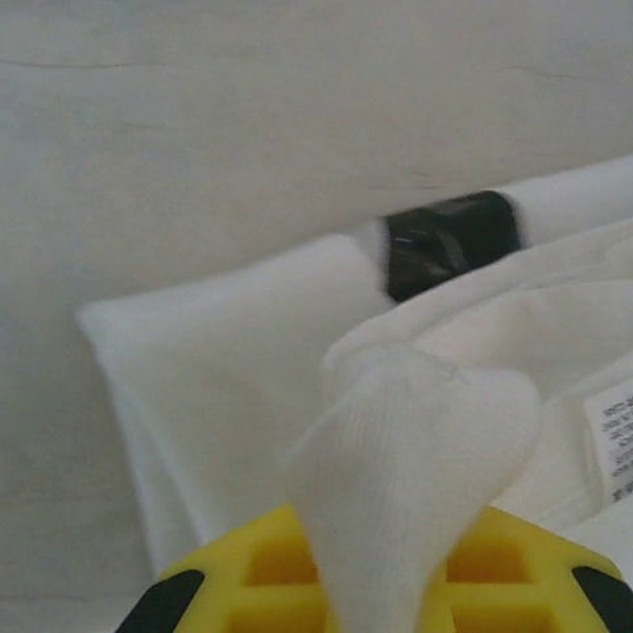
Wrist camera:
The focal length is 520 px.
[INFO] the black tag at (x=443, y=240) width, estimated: 2.3 centimetres
